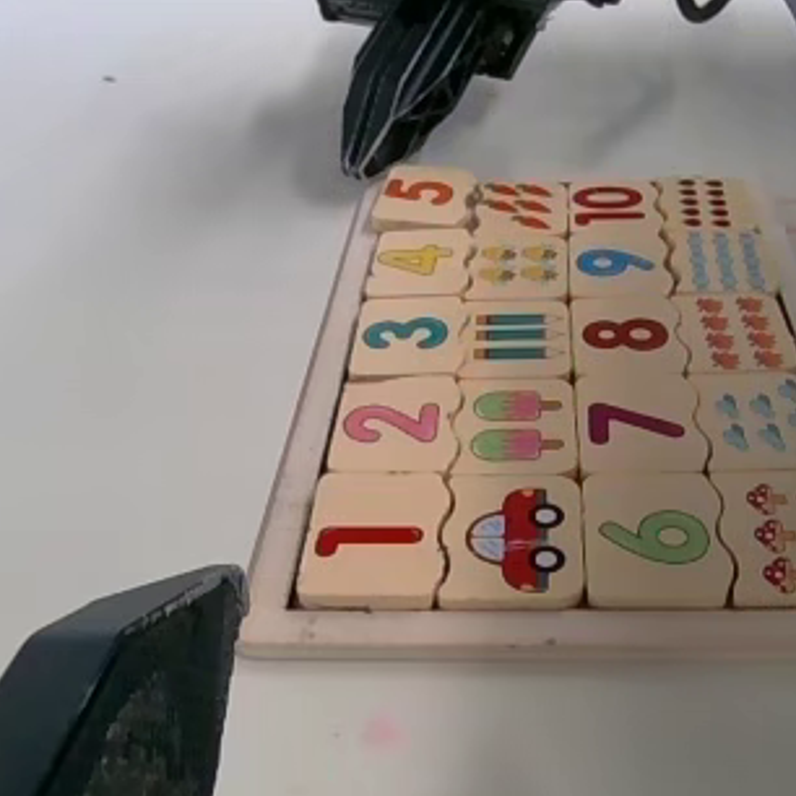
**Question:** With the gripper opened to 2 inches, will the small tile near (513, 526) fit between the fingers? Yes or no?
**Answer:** yes

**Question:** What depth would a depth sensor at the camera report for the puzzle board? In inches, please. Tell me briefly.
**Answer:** 9.2 inches or so.

